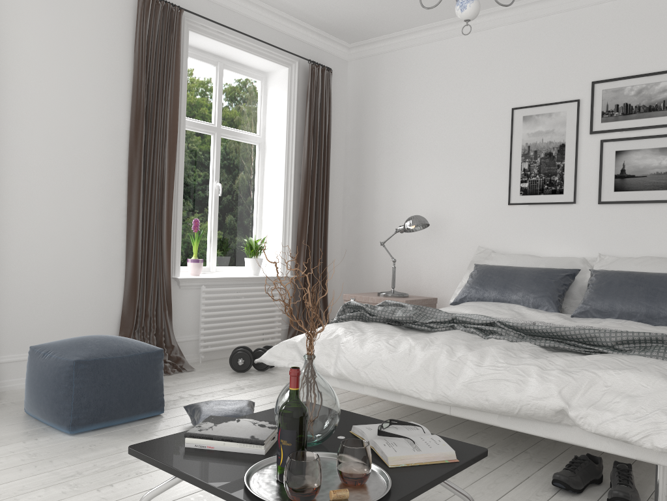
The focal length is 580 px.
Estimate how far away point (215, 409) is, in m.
2.89
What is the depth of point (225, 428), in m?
1.86
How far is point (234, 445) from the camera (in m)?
1.85
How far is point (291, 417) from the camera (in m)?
1.53
